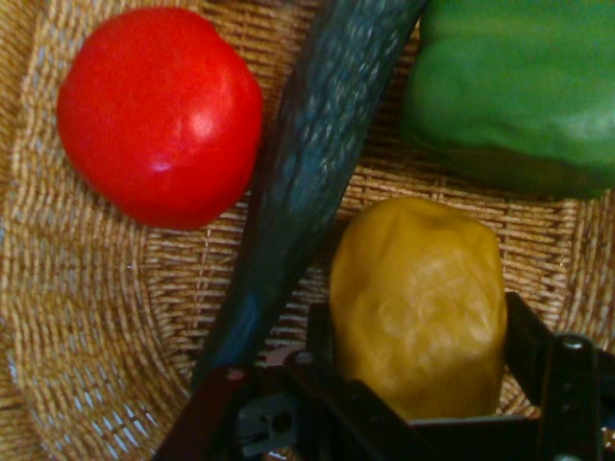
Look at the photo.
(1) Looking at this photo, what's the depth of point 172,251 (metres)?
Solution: 0.236
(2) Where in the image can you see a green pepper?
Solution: 518,88
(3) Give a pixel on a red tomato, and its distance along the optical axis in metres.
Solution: 159,116, 0.187 metres
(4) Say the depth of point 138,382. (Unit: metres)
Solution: 0.226
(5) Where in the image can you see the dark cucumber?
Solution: 305,174
